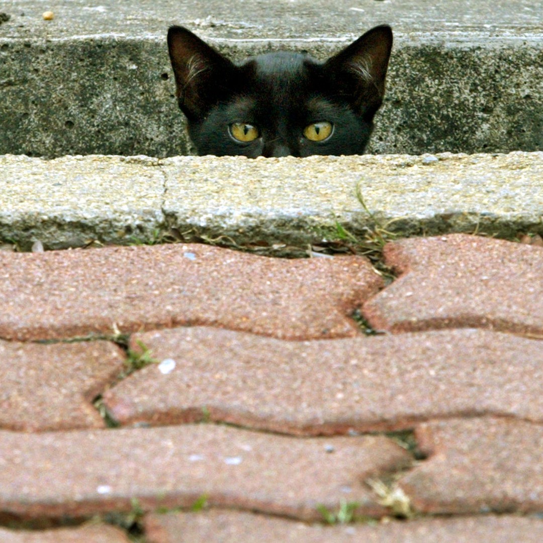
What's the range from the camera to the black cat? Round it.
Answer: 65 cm
